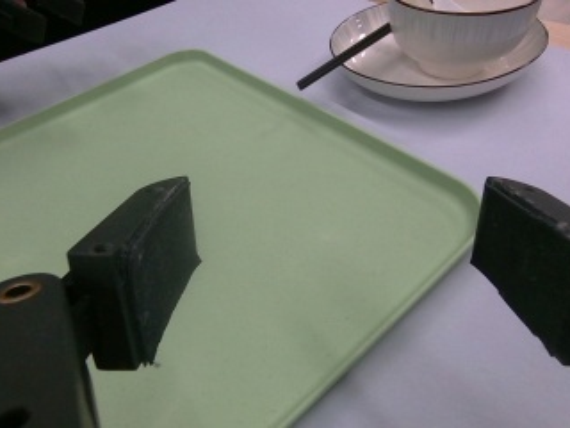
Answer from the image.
Tell me: point (460, 389) or point (494, 20), which is nearer the camera? -> Point (460, 389) is nearer.
Tell me which of point (535, 241) and the bowl at (458, 36) is more distant from the lens. -> The bowl at (458, 36) is more distant.
Identify whichever of point (57, 139) and point (474, 184) lies farther from the camera. -> Point (57, 139) sits farther back.
How far away from the viewer does point (66, 186) sit? No need to be exact. -> Point (66, 186) sits about 314 millimeters away.
